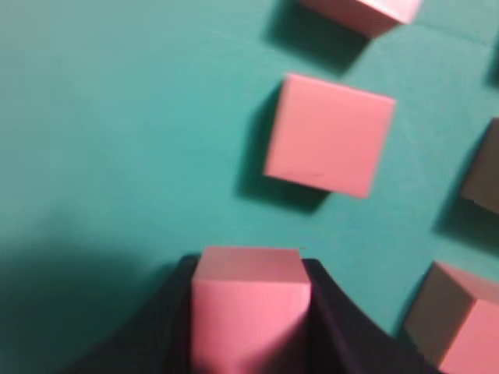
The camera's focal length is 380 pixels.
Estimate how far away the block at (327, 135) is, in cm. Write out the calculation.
Real size ≈ 3.4 cm
Edges: (275, 123), (381, 149)
Size in the image = sqrt((381 - 275)^2 + (149 - 123)^2) = 109 px
Distance from the camera = focal length * real size / size in the image = 380 * 3.4 / 109 = 11.9 cm
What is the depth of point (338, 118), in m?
0.119
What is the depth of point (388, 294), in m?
0.161
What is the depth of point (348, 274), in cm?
15.9
